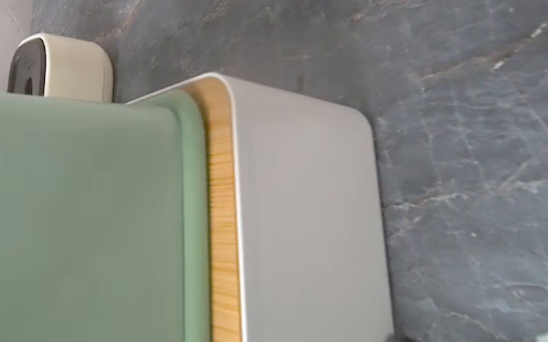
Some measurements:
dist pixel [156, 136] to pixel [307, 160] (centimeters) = 6.3
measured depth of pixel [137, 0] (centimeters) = 37.0
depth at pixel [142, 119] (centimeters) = 14.4
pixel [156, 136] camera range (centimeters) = 14.7
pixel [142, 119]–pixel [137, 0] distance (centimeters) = 27.1
